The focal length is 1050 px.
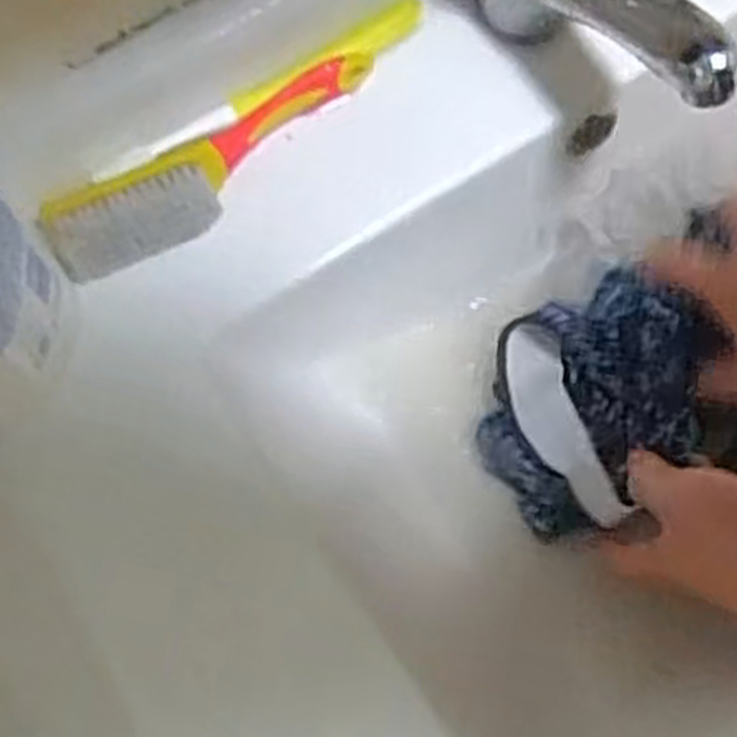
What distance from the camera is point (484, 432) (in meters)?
0.596

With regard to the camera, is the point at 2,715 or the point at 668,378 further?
the point at 668,378

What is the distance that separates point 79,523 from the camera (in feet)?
1.602

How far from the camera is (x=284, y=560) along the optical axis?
509 millimetres

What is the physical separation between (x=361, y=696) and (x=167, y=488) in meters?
0.136

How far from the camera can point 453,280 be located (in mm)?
622

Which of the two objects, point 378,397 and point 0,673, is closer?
point 0,673

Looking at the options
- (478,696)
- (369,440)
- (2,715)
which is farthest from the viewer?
(369,440)

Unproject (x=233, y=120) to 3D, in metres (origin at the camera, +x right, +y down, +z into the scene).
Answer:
(-0.063, -0.117, 0.530)

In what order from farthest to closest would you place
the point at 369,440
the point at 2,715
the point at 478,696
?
1. the point at 369,440
2. the point at 478,696
3. the point at 2,715

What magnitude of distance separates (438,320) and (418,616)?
18.6cm

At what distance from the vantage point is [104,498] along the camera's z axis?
0.498 meters

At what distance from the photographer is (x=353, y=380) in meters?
0.587

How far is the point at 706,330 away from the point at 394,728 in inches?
11.02

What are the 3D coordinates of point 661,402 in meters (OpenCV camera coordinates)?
(0.163, 0.019, 0.575)

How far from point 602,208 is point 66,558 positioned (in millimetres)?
351

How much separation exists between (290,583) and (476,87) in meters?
0.332

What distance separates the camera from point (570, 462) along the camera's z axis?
0.576 metres

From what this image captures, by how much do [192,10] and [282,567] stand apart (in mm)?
261

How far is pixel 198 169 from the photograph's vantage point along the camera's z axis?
19.86 inches

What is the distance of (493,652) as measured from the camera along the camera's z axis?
50.4 centimetres

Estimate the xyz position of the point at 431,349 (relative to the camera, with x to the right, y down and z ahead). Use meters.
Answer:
(0.037, -0.010, 0.612)

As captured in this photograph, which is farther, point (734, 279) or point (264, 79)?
point (734, 279)
